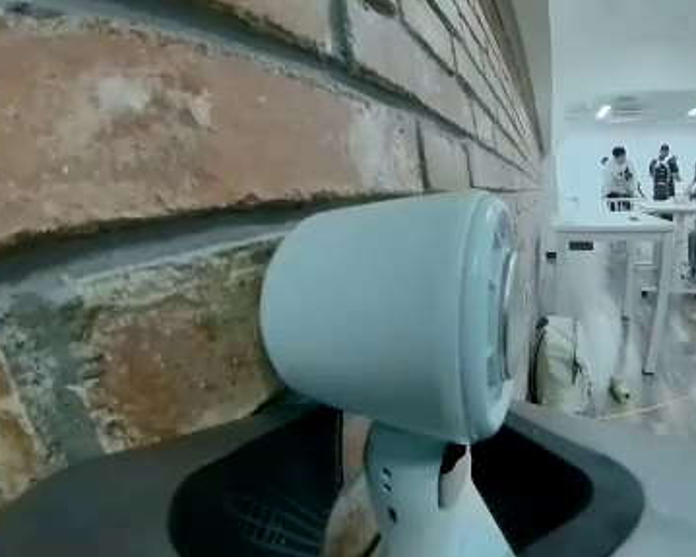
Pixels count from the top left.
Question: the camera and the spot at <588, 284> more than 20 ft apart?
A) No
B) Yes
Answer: A) No

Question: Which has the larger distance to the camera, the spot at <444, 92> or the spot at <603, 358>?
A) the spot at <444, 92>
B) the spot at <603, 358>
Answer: B) the spot at <603, 358>

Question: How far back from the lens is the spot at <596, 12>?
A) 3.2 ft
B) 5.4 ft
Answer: B) 5.4 ft

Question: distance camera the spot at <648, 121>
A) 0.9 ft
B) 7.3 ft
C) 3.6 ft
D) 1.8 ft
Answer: B) 7.3 ft

